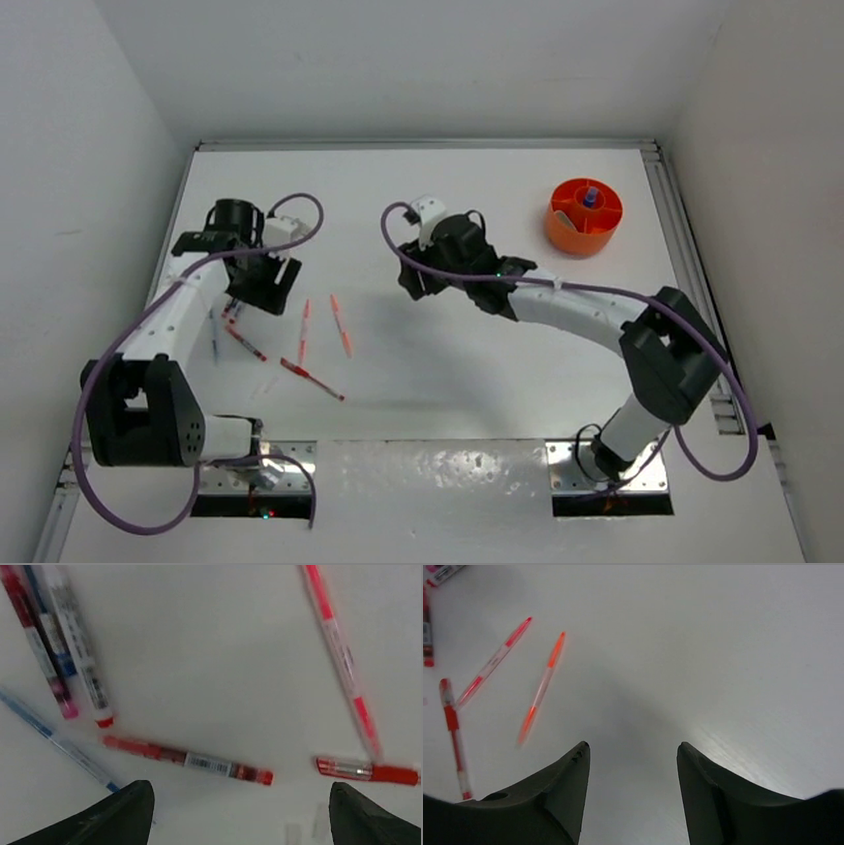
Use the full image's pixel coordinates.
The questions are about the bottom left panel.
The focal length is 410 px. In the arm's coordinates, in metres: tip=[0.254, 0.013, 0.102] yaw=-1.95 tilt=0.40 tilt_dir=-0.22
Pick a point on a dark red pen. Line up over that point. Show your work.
Dark red pen: pixel (188, 760)
Going straight down, the gripper lands at: (257, 688)
Error right in the image ≈ -0.045 m
Error up in the image ≈ -0.047 m
Image right, in the arm's axes = (cos(yaw), sin(yaw)) = (cos(-1.95), sin(-1.95)) = (-0.370, -0.929)
Image up, in the arm's axes = (-sin(yaw), cos(yaw)) = (0.929, -0.370)
Move = error right × image right + error up × image up = -0.045 × (-0.370, -0.929) + (-0.047) × (0.929, -0.370) = (-0.027, 0.059) m
Goal = tip + move = (0.254, 0.013) + (-0.027, 0.059) = (0.227, 0.072) m
Length of the move = √((-0.027)² + 0.059²) = 0.065 m
Lined up before the move (within 0.02 m)? 0.065 ≥ 0.02, so no
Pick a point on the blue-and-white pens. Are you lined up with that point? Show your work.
Blue-and-white pens: pixel (50, 628)
Going straight down, the gripper lands at: (257, 688)
Error right in the image ≈ -0.115 m
Error up in the image ≈ 0.038 m
Image right, in the arm's axes = (cos(yaw), sin(yaw)) = (cos(-1.95), sin(-1.95)) = (-0.370, -0.929)
Image up, in the arm's axes = (-sin(yaw), cos(yaw)) = (0.929, -0.370)
Move = error right × image right + error up × image up = -0.115 × (-0.370, -0.929) + 0.038 × (0.929, -0.370) = (0.078, 0.093) m
Goal = tip + move = (0.254, 0.013) + (0.078, 0.093) = (0.332, 0.106) m
Length of the move = √(0.078² + 0.093²) = 0.121 m
Lined up (within 0.02 m)? 0.121 ≥ 0.02, so no
